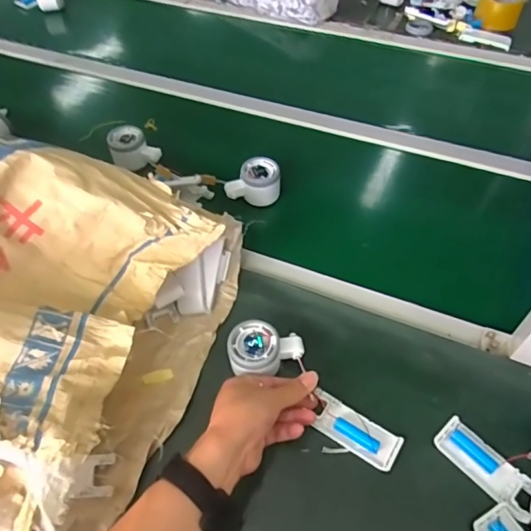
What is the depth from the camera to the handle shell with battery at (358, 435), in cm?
49.7
